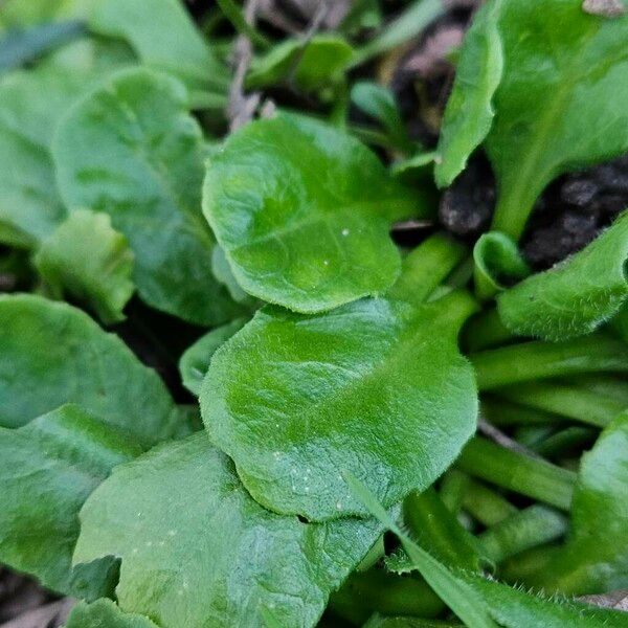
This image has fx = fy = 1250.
Euclidean the green stem at (566, 401)–the surface at (274, 480) ... 3 centimeters
depth reading for the green leaf at (341, 402) ... 12 centimeters
the green leaf at (341, 402) to the leaf petiole at (518, 472) dist ... 2 centimeters
